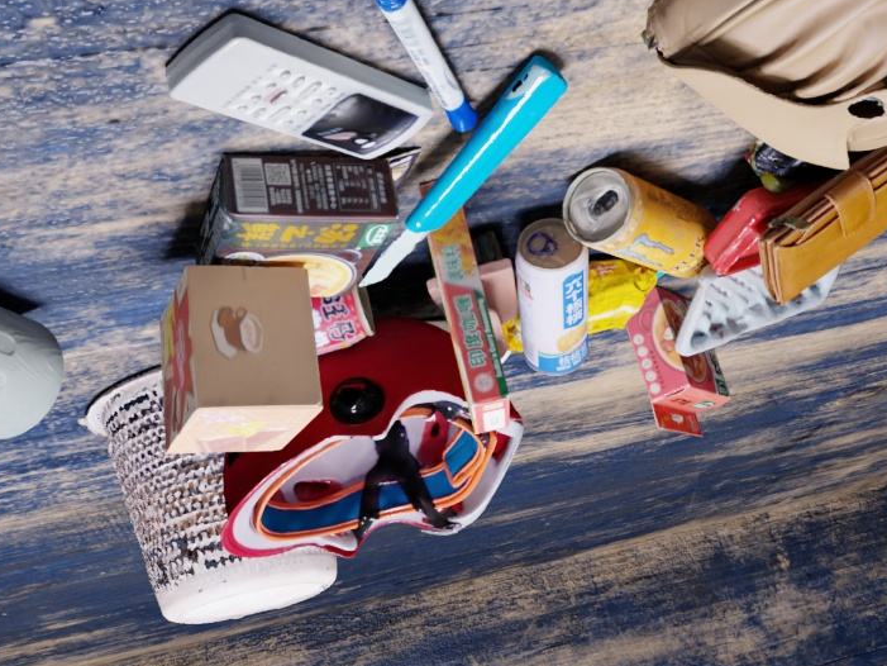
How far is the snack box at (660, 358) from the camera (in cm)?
110.7
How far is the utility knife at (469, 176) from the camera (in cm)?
71.5
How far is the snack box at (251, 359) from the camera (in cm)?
72.4
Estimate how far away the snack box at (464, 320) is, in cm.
77.4
